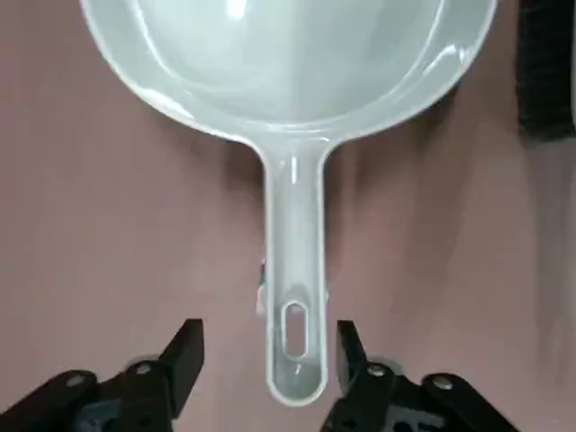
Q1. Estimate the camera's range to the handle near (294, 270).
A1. 0.167 metres

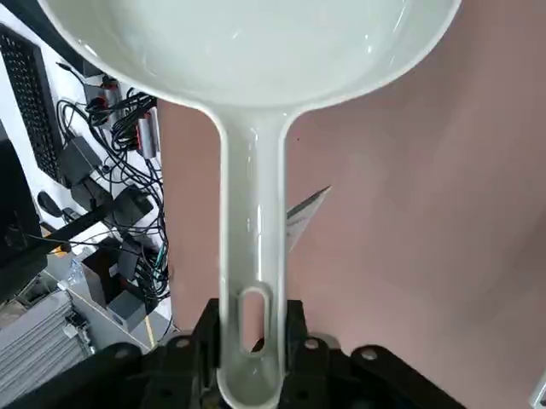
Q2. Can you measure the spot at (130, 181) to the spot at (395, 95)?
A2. 0.668 metres

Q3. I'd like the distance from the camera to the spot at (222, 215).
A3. 0.146 metres

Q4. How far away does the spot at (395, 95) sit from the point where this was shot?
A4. 0.408 metres

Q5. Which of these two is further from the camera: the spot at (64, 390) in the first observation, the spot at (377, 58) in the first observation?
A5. the spot at (377, 58) in the first observation

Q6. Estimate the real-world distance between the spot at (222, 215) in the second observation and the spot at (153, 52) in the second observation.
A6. 0.112 metres

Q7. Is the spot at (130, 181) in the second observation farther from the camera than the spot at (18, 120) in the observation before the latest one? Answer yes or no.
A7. yes

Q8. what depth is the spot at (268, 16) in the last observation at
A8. 0.196 metres

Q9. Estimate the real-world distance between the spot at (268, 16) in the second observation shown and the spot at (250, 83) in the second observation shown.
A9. 0.043 metres

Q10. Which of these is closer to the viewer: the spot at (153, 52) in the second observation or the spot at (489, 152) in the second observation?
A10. the spot at (153, 52) in the second observation

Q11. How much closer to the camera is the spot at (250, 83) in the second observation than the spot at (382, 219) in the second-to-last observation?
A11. 0.057 metres

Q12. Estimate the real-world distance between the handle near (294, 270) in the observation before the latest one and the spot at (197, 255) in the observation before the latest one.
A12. 0.110 metres

